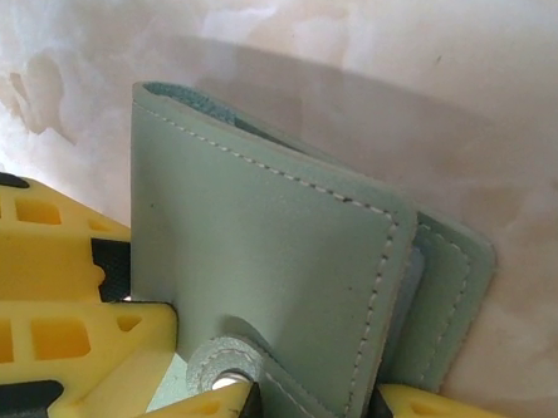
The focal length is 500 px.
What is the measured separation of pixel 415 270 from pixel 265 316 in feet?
0.094

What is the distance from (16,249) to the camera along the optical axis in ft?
0.379

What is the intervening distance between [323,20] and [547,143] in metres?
0.043

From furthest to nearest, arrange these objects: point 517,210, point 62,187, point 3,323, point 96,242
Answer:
1. point 62,187
2. point 96,242
3. point 3,323
4. point 517,210

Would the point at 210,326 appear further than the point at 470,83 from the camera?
Yes

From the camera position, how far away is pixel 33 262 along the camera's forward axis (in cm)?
11.9

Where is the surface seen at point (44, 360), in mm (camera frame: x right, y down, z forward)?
(-41, 27, 88)

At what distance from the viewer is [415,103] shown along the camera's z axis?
0.255 ft

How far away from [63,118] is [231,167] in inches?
3.89

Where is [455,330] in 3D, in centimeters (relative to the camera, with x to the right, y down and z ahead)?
(2.9, 2.0, 7.8)

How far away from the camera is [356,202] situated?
72 millimetres

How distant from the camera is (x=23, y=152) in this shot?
192mm

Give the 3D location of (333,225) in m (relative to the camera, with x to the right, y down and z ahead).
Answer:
(0.008, 0.003, 0.076)

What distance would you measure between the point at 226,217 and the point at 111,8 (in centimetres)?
7.3

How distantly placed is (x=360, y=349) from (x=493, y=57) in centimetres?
4.8

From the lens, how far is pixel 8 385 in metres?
0.081

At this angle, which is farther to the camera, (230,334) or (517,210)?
(230,334)

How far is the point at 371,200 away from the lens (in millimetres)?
70

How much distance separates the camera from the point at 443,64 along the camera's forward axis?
0.241 feet

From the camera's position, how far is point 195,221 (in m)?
0.099

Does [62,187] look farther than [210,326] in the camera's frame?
Yes

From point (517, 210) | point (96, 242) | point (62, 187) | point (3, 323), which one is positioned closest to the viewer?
point (517, 210)

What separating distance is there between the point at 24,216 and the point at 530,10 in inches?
4.70
